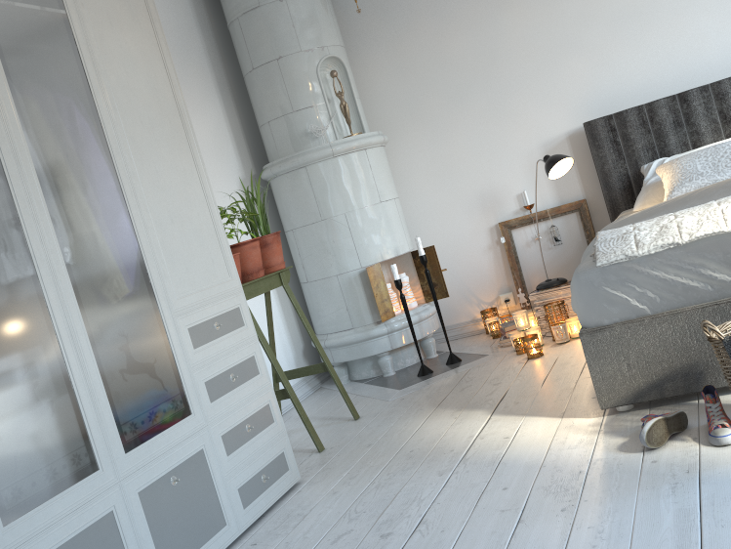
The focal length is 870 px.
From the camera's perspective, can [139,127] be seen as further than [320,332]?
No

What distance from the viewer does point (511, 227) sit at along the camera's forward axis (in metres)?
5.19

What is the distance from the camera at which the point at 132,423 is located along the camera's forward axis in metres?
3.32

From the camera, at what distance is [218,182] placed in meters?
4.77

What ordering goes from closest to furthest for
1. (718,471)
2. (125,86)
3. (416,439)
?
(718,471)
(125,86)
(416,439)

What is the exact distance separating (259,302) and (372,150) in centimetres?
107

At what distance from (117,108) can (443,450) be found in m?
1.66

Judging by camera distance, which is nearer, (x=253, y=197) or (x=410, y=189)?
(x=253, y=197)

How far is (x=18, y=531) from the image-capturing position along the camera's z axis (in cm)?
206

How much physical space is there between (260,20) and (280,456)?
2.61 meters

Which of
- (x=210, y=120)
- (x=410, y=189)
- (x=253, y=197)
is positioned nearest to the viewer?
(x=253, y=197)

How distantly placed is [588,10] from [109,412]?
3633 millimetres

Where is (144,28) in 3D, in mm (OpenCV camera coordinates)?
(-798, -888, 3104)

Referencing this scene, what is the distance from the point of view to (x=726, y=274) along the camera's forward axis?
9.14ft

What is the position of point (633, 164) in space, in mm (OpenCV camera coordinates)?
(1469, -602, 4758)

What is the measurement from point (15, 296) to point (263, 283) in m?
1.08

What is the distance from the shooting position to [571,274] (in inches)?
202

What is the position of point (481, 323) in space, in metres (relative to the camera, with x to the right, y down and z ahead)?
(0.72, 0.30, 5.36)

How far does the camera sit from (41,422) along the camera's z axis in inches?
122

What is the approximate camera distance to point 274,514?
3029 mm

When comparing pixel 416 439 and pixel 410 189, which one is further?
pixel 410 189

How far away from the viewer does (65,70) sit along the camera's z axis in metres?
3.91

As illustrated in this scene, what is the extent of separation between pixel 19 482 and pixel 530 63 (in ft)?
11.6
